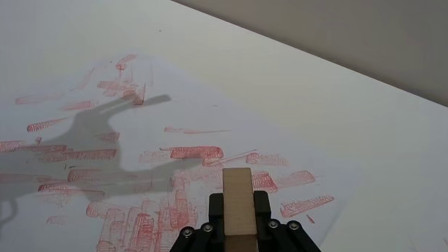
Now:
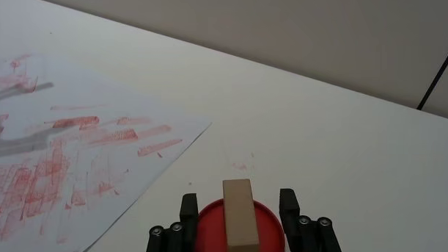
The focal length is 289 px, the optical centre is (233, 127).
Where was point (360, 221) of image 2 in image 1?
out of view
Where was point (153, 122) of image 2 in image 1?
[290, 165]
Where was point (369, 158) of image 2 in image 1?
out of view
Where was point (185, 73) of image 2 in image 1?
[314, 97]
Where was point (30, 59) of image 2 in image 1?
[137, 62]
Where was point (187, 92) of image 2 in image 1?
[322, 125]
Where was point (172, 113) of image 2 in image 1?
[311, 154]
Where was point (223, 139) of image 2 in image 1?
[384, 203]
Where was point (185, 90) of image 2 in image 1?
[319, 121]
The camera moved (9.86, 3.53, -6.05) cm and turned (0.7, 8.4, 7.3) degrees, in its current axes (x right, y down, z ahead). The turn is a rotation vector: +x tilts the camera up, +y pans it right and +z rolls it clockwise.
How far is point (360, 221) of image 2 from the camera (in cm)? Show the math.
In image 1: out of view, so can't triangulate
Estimated depth ≈ 23.1 cm
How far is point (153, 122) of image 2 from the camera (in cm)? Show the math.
In image 1: (290, 165)
Lens distortion: small
Without the rotation = (290, 165) rotated by (-0.7, -8.4, -7.3) degrees = (252, 163)
Disparity in x = 252 - 153 = 99 px
Pixels from centre = 252 - 233 = 19 px
Depth = (focal length · move right - pixels from centre · move ahead) / disparity = (289 · 9.86 - 19 · (-6.05)) / 99 = (2849.54 - (-114.95)) / 99 = 2964.49 / 99 = 29.9 cm
